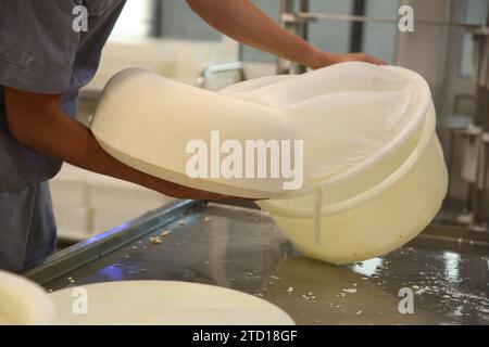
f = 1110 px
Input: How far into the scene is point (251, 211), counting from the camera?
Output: About 6.7 ft
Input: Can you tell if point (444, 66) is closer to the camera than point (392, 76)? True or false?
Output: False
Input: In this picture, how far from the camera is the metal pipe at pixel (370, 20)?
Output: About 9.2 ft
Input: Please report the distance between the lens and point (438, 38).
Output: About 9.6 ft
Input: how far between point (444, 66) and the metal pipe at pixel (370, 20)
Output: About 1.0 ft
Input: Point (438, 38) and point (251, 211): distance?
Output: About 3.6 ft
